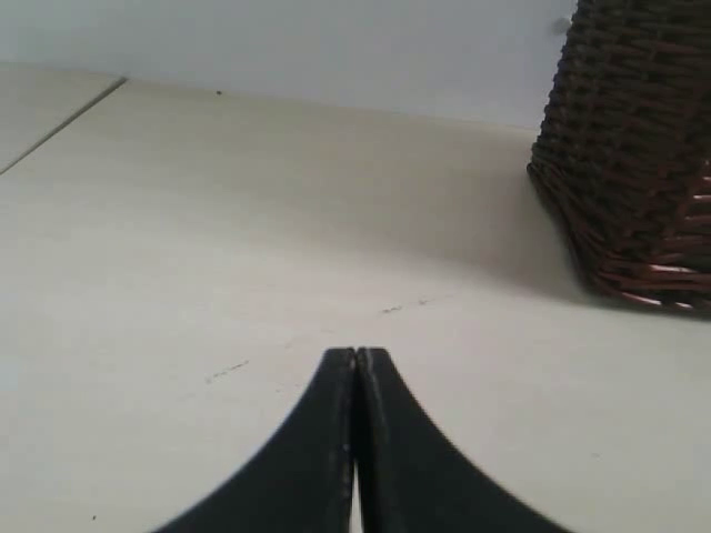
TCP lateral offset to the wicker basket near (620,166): 7.5 in to the right.
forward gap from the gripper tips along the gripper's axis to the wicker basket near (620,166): 11.5 in.
